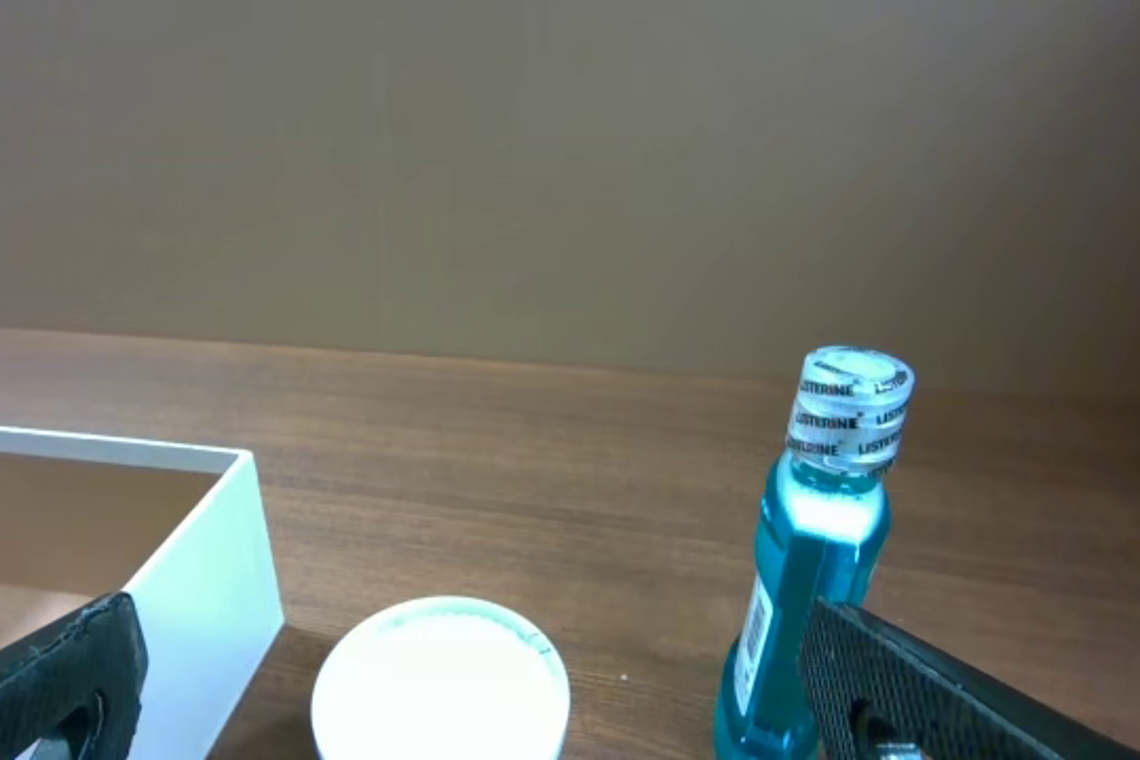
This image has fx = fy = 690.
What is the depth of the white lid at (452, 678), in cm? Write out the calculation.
Physical size ≈ 8.0 cm
Opposite edges: (317, 678), (566, 678)
Size in the image = 566 - 317 = 249 px
Depth = focal length × physical size / size in the image = 690 × 8.0 / 249 = 22.2 cm
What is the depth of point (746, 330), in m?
0.59
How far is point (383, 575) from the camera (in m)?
0.38
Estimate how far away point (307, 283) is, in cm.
64.4
